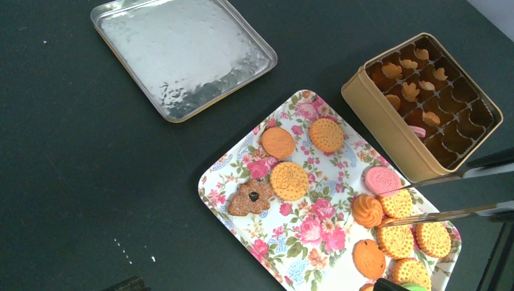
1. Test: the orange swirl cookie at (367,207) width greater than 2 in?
No
